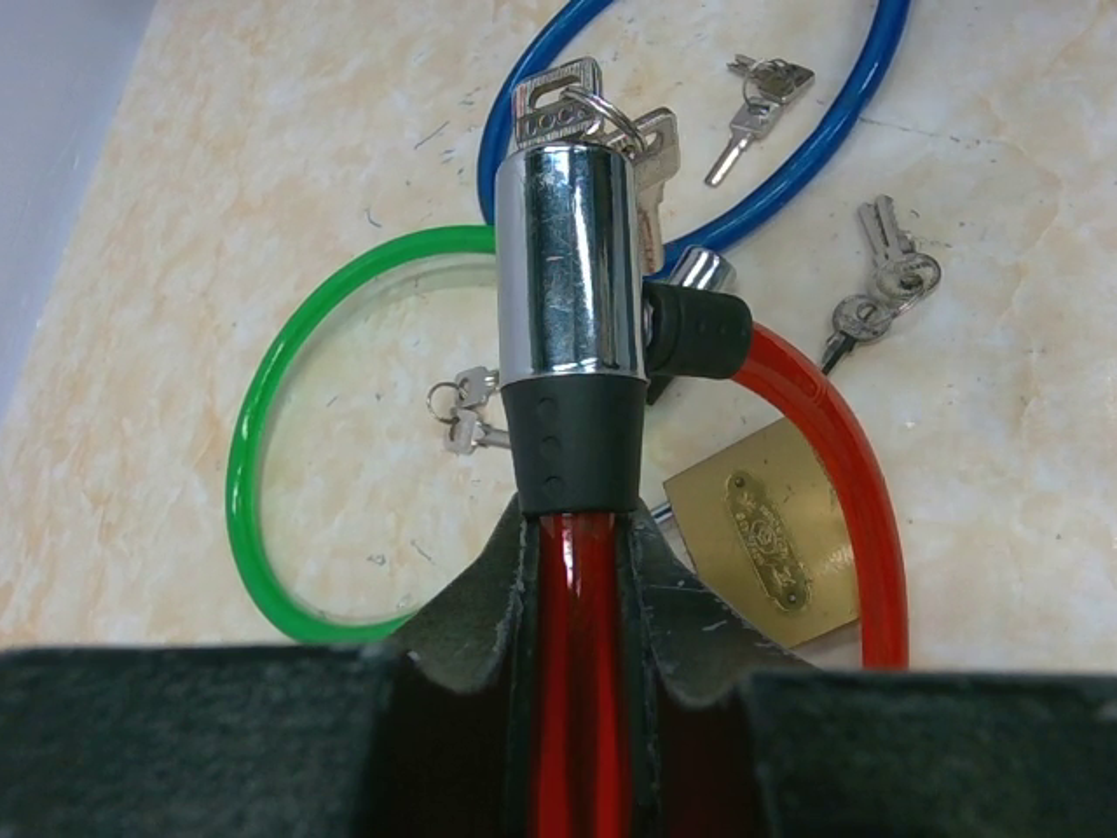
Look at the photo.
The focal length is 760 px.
Q: Any idea how wide the chrome cylinder seen at (564, 182) is?
A: around 22 millimeters
Q: Need the closer of the key seen at (863, 315) and the chrome cylinder seen at (564, 182) to the camera.
A: the chrome cylinder
Q: How long is the chrome cylinder seen at (564, 182) from one end to the other?
A: around 38 millimeters
Q: I'd like the distance from the camera to the brass padlock seen at (754, 505).
A: around 237 millimeters
